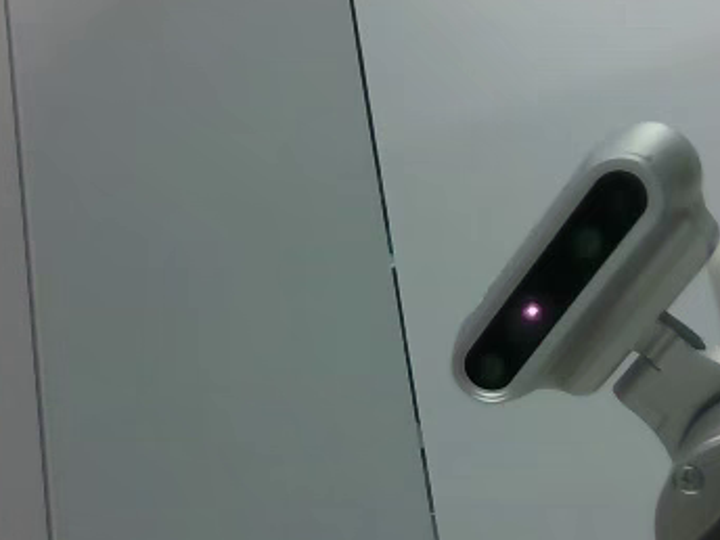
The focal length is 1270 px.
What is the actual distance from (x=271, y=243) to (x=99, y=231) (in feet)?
0.528

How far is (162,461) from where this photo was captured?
666mm

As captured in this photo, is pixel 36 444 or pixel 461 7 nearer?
pixel 36 444

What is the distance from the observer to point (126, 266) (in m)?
0.676

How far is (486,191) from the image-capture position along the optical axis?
0.889 meters

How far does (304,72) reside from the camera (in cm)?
88.8

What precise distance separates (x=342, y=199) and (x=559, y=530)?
26.7cm

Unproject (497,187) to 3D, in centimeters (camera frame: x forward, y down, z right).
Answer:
(88.6, -5.6, 9.3)

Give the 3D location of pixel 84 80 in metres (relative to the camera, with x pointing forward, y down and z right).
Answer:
(0.686, -0.102, -0.148)

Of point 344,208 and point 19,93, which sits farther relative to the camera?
point 344,208

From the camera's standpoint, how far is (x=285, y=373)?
2.571ft

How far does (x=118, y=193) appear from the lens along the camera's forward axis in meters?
0.684

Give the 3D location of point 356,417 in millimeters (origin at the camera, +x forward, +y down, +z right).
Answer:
(845, 98, -2)

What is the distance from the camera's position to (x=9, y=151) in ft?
2.049

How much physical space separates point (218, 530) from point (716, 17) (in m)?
0.441

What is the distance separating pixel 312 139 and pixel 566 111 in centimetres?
16.8

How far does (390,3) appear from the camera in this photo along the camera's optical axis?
3.110 ft

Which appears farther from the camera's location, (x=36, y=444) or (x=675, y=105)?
(x=675, y=105)

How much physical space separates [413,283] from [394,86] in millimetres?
145

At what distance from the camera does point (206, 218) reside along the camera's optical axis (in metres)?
0.749

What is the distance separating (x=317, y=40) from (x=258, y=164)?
143 millimetres
